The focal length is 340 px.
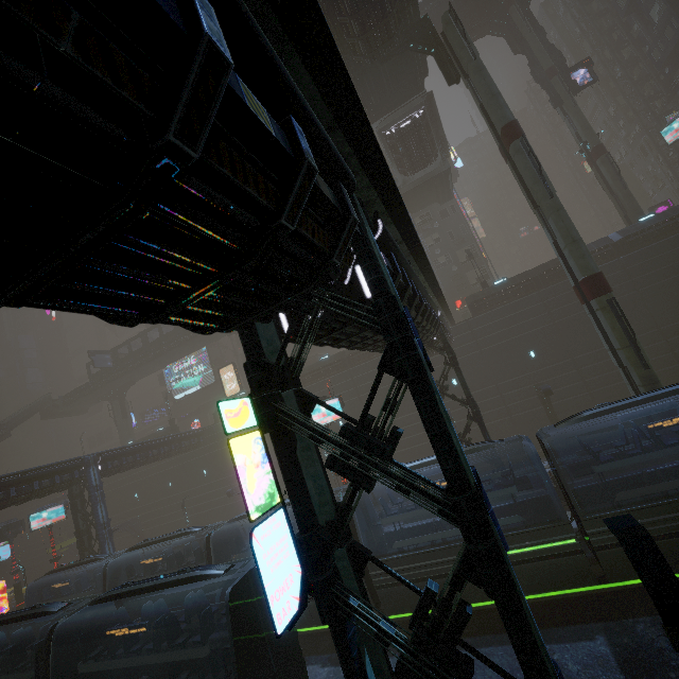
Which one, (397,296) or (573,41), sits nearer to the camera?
(397,296)

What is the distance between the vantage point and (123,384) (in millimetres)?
50500

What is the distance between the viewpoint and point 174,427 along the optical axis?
145ft

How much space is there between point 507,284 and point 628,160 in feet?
167

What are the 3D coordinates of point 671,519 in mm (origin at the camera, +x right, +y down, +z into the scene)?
(10628, 5764, 10883)

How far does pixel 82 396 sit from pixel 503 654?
57715mm

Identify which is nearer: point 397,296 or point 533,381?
point 397,296

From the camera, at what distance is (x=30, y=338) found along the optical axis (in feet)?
252

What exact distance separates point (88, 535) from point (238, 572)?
18621 mm

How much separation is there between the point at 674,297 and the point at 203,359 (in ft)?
181

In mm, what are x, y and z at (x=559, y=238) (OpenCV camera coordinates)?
(10973, -5050, 16922)

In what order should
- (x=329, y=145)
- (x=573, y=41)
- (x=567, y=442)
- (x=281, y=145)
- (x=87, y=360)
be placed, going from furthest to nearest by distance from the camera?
1. (x=87, y=360)
2. (x=573, y=41)
3. (x=567, y=442)
4. (x=329, y=145)
5. (x=281, y=145)

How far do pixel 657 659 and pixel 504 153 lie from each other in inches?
842

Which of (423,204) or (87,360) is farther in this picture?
(87,360)

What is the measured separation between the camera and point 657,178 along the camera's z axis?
53031mm

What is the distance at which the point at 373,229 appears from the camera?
7188 mm

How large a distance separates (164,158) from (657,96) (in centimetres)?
6870

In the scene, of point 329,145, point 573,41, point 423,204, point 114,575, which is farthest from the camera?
point 573,41

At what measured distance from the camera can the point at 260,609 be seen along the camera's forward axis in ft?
33.3

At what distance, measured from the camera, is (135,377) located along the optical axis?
49.7m

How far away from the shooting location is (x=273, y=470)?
550 centimetres

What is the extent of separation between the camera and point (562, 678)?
5008mm

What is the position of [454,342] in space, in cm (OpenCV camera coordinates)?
(1031, 24, 3042)
